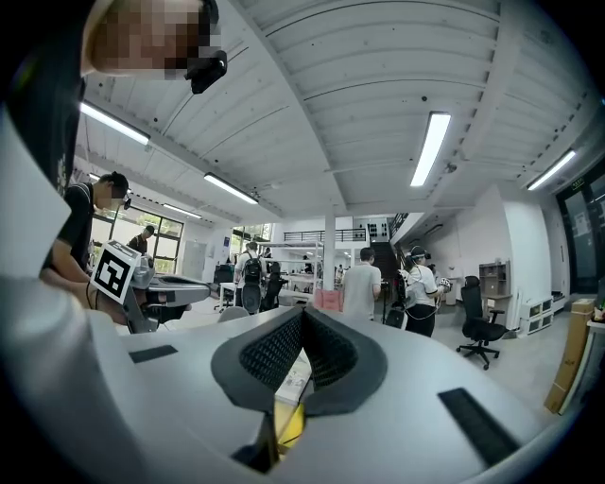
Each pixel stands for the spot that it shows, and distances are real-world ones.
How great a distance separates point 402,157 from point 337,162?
1012 millimetres

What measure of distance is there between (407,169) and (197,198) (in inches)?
203.77

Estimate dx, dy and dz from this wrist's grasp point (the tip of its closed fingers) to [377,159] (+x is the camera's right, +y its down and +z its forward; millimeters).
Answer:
(1153, -1266, 1793)

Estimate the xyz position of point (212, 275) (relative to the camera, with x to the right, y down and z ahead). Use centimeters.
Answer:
(-390.7, 162.6, 540.2)

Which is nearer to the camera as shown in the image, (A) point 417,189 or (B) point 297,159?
(B) point 297,159

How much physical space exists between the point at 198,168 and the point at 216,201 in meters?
1.898

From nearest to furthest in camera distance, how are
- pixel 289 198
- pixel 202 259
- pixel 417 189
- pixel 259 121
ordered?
pixel 259 121
pixel 417 189
pixel 289 198
pixel 202 259

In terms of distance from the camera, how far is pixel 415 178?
1557 millimetres

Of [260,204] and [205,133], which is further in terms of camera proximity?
[260,204]

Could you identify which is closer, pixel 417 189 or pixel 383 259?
pixel 417 189

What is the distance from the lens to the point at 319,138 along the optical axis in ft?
5.147

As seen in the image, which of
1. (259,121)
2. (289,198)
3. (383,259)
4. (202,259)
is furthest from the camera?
(383,259)

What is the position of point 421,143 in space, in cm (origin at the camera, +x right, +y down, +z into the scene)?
(159.6, -128.3, 139.2)

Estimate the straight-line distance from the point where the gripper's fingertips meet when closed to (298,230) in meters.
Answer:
6.114

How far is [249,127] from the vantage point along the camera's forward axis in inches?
59.36

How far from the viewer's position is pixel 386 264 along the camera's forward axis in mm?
5878

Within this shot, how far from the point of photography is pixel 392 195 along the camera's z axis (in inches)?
111.42

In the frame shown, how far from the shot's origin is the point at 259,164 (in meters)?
2.277

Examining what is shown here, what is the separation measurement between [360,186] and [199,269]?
626.7cm

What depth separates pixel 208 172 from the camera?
1.947 meters

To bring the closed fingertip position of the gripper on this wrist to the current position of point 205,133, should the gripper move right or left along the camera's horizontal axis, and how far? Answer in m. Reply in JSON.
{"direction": "left", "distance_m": 1.381}

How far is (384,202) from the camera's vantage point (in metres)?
3.138

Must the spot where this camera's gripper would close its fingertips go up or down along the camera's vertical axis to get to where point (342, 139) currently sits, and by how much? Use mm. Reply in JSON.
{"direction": "up", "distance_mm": 1369}

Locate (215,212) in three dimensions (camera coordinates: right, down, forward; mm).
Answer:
(-2947, -849, 4280)

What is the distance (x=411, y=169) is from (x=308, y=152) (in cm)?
176.2

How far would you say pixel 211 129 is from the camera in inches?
58.11

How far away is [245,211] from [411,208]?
474.5cm
